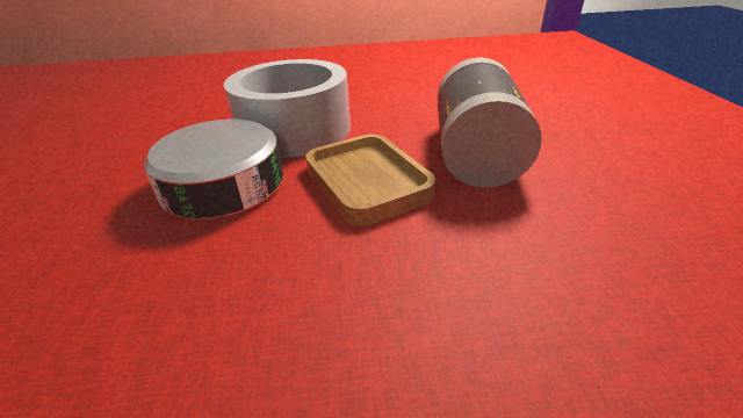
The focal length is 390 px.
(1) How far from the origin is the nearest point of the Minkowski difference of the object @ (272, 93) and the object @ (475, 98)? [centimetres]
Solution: 7
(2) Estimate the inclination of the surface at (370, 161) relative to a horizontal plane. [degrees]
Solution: 0
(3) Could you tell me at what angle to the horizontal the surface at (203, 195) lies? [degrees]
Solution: 90
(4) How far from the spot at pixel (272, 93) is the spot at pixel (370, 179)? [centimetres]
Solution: 16
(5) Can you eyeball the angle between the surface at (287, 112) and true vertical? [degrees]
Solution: 0
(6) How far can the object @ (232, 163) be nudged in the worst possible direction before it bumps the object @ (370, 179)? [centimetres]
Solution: 2
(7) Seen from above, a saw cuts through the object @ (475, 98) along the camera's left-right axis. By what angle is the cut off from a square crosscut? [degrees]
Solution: 7
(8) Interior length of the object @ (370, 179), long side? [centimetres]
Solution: 8
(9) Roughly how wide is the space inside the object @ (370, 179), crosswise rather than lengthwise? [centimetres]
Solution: 6
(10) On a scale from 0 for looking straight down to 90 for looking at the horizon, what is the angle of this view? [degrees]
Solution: 53
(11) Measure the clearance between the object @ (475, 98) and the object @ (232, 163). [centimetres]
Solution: 11
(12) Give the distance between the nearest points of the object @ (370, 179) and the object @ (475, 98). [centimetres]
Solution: 1
